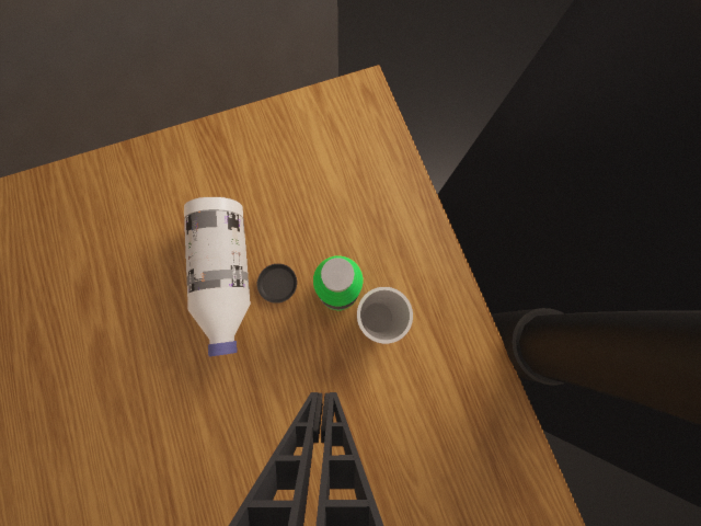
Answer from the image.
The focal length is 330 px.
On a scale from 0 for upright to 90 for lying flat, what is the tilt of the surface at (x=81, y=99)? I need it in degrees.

About 0 degrees

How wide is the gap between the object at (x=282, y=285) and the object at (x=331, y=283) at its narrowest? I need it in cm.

About 2.7 centimeters

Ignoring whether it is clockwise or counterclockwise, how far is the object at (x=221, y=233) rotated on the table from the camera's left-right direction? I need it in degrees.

About 82 degrees

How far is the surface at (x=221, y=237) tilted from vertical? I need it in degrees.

About 60 degrees

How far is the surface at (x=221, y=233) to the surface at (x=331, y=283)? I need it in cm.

About 15.2 centimeters

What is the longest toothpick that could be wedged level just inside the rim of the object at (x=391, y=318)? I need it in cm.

About 5.1 centimeters

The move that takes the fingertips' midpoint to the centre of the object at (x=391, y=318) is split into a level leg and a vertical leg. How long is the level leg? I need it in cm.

About 6.7 centimeters

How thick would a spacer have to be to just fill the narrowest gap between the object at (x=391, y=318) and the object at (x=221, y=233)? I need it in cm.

About 12.6 centimeters

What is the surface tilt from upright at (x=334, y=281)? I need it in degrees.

About 89 degrees

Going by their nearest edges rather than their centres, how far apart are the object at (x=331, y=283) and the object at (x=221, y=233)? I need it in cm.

About 7.9 centimeters

